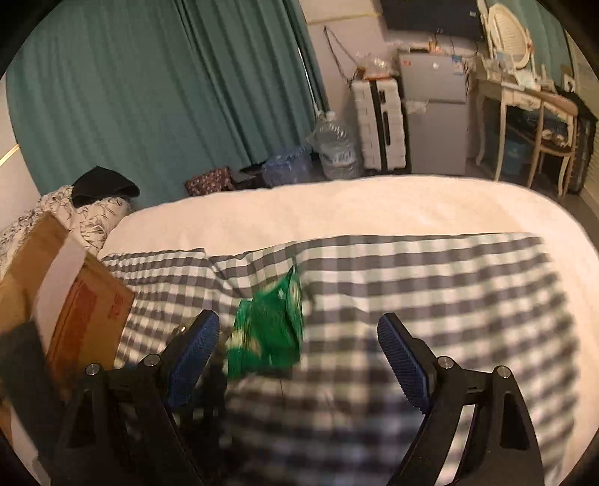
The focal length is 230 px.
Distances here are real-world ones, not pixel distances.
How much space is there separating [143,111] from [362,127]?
136.4cm

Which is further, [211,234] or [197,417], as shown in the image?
[211,234]

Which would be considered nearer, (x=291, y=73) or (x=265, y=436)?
(x=265, y=436)

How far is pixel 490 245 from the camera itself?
12.6 centimetres

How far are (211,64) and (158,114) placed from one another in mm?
723

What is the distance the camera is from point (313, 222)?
21.6cm

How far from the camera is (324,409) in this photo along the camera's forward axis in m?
0.106

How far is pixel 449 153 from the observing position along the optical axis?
1.096 m

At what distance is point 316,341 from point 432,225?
13.3cm

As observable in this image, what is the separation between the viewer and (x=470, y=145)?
124.0 centimetres

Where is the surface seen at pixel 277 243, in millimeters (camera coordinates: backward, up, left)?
(-207, 6, 20)

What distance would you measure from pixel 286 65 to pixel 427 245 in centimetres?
183.7

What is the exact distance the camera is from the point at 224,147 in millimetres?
1792

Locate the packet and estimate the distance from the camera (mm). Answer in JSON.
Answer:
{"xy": [270, 329], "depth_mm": 120}

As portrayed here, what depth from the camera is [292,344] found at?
4.37 inches

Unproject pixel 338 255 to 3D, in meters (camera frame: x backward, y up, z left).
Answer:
(-0.155, -0.003, -0.026)

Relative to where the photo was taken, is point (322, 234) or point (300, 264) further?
point (322, 234)

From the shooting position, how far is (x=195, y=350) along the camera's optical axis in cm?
8.0
